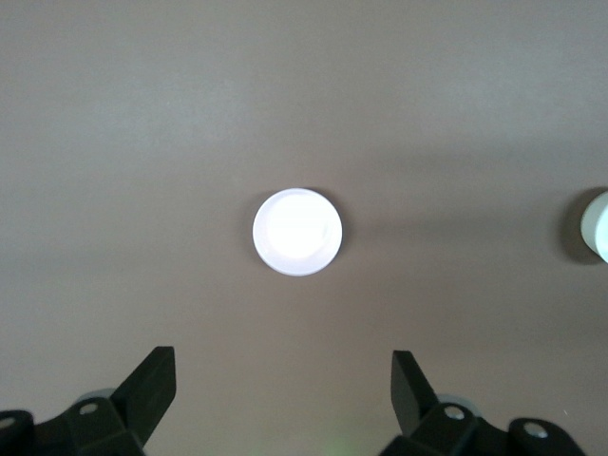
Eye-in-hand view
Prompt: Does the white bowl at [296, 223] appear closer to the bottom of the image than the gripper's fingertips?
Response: No

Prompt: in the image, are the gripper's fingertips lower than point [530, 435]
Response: No

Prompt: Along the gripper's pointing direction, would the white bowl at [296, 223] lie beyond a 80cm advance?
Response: No

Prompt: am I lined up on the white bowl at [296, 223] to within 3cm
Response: No

